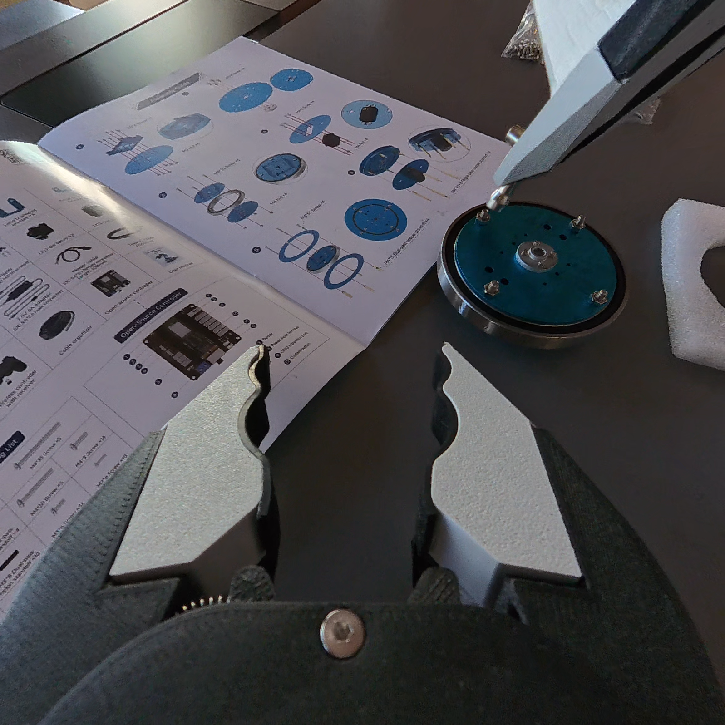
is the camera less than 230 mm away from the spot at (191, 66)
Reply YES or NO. NO
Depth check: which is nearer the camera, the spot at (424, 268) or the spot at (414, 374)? spot at (414, 374)
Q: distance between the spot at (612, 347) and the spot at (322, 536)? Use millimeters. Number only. 176
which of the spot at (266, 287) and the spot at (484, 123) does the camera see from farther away spot at (484, 123)
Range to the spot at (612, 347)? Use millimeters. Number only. 198
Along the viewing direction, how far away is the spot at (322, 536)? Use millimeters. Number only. 145
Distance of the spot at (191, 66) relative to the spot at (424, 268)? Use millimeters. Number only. 290
